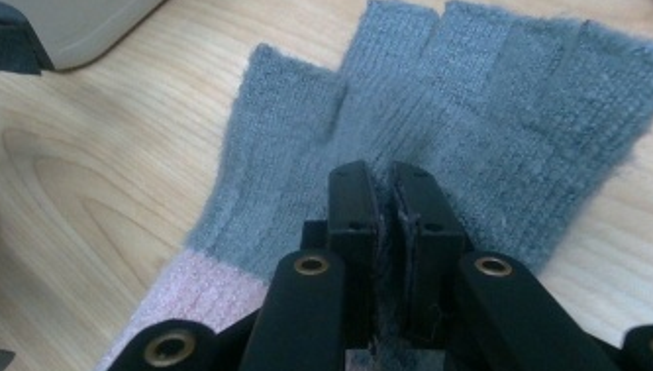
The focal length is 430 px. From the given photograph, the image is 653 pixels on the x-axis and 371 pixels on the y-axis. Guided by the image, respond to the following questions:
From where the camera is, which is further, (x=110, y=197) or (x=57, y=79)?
(x=57, y=79)

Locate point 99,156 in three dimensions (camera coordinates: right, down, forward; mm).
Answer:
(-106, -14, 201)

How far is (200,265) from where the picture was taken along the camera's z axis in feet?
0.450

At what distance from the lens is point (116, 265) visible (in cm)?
17.5

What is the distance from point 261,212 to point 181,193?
70 mm

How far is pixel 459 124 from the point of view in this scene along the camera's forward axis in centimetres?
10.4

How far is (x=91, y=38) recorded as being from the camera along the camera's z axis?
21.7cm

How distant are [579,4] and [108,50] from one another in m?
0.246

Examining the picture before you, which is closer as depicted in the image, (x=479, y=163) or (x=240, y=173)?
(x=479, y=163)

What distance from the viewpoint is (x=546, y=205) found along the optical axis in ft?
0.311

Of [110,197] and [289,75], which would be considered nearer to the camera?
[289,75]

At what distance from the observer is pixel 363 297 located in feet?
0.249

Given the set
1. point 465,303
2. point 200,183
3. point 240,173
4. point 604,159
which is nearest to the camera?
point 465,303

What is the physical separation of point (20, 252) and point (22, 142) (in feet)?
0.194

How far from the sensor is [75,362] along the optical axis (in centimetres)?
16.0

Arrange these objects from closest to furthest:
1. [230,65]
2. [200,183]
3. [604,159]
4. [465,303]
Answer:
[465,303]
[604,159]
[200,183]
[230,65]

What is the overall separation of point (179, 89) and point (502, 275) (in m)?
0.188

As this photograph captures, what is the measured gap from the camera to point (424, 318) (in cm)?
7.6

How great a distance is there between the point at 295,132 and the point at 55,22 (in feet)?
0.506

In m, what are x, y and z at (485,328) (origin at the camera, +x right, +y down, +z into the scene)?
(0.022, 0.020, 0.059)

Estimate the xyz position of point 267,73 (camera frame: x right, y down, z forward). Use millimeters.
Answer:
(-19, -36, 136)

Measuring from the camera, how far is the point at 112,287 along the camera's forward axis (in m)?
0.171

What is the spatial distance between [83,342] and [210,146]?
0.304ft
